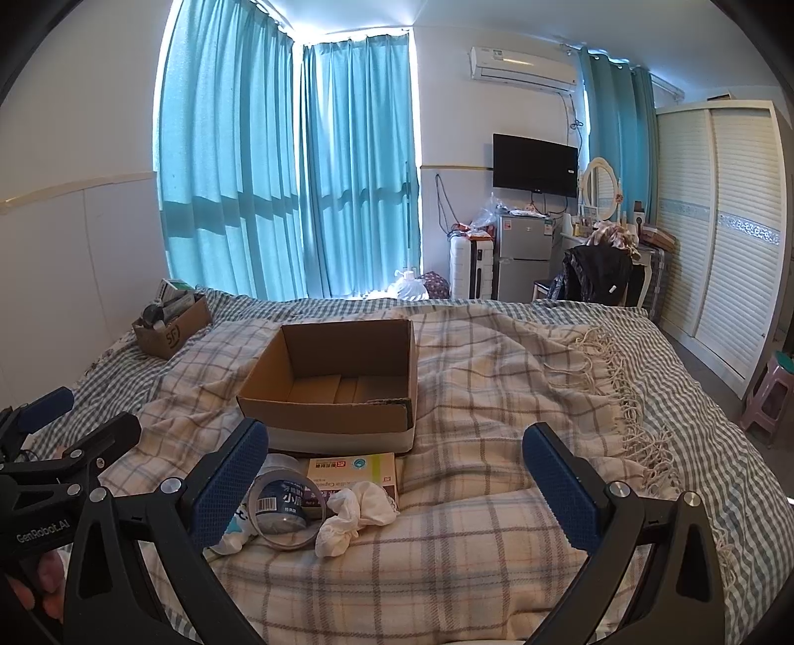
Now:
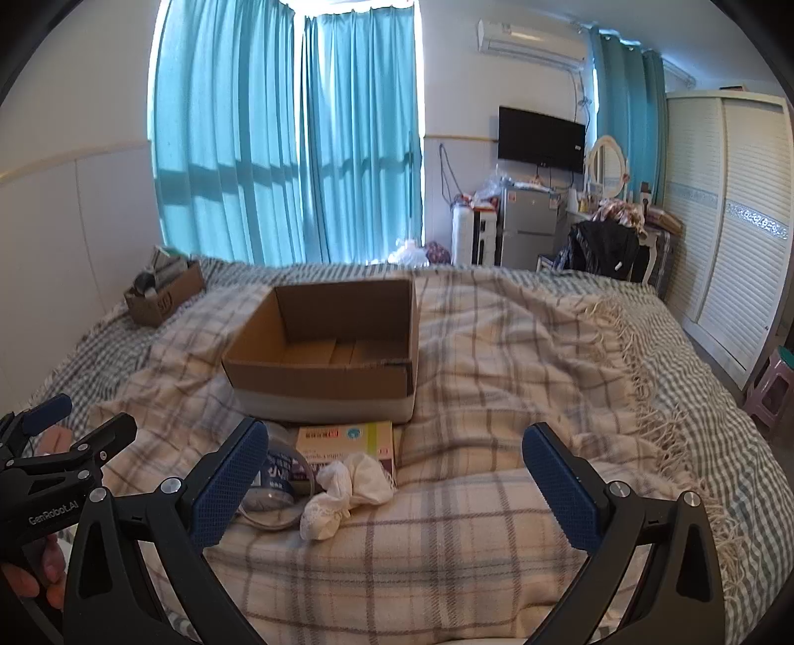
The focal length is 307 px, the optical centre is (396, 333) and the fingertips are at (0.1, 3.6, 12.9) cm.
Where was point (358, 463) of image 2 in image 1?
[364, 490]
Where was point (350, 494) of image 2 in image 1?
[358, 517]
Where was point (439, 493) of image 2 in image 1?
[437, 515]
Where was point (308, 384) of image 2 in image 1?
[317, 420]
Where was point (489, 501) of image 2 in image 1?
[481, 521]
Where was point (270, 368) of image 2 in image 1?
[282, 406]
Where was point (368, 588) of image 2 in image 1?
[375, 597]
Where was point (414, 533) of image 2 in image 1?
[414, 549]
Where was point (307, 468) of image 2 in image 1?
[319, 495]
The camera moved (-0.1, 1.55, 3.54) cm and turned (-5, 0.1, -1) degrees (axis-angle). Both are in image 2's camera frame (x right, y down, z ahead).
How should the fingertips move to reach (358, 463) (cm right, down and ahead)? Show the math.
Match in image 1: (364, 490)
Lens distortion: too large to triangulate
Depth by eye ≈ 23.8 cm
Right of the camera ≈ -3.2 cm
Down from the camera ≈ 10.9 cm
Offset = (right, down, depth) - fingertips = (-3.2, 10.9, 23.8) - (0.1, 3.6, 12.9) = (-3.3, 7.3, 10.9) cm
Would the fingertips close on that exact spot? no
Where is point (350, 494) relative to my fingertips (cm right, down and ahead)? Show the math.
Match in image 1: (358, 517)
Lens distortion: too large to triangulate
Depth by eye ≈ 21.0 cm
Right of the camera ≈ -3.5 cm
Down from the camera ≈ 12.4 cm
Offset = (right, down, depth) - fingertips = (-3.5, 12.4, 21.0) - (0.1, 3.6, 12.9) = (-3.6, 8.8, 8.1) cm
Would the fingertips close on that exact spot? no
